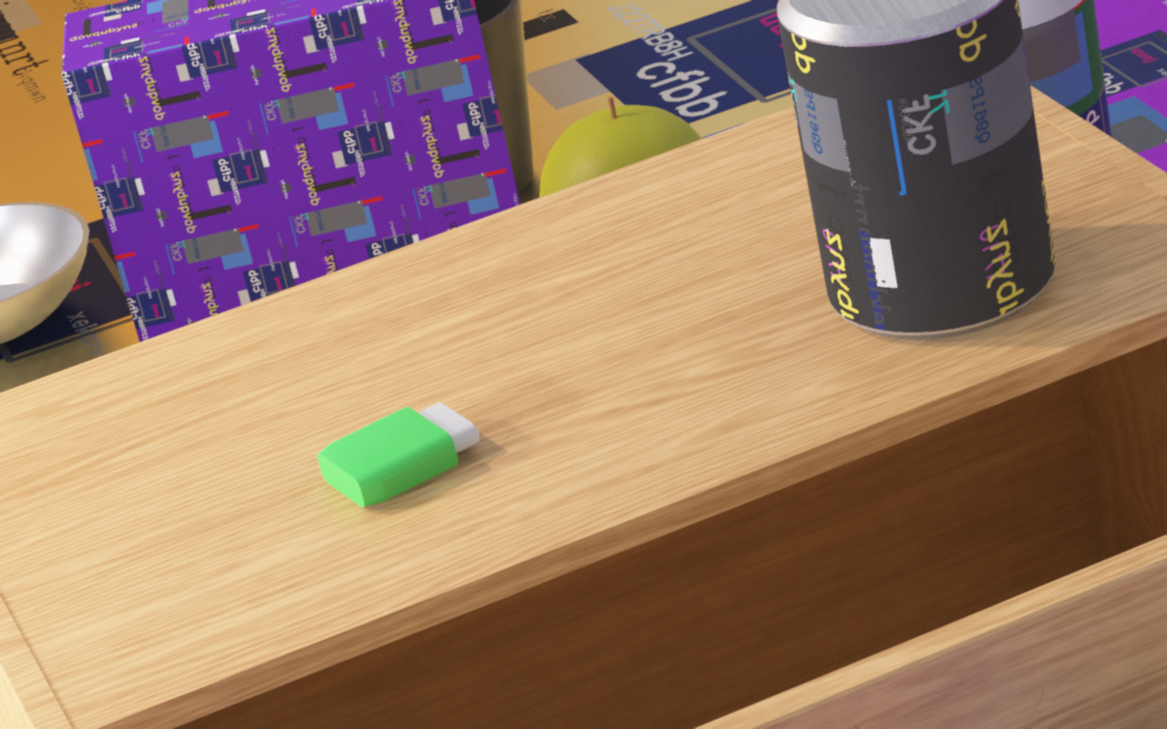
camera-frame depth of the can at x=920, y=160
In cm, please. 104.9 cm.
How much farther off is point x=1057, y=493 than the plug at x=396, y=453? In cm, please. 17.3 cm.
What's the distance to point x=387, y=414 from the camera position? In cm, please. 111.0 cm.
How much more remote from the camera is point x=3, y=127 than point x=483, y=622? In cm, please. 66.6 cm.
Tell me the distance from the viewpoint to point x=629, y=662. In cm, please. 119.2 cm.
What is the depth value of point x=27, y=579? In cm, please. 106.3 cm.
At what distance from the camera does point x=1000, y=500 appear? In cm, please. 122.7 cm.
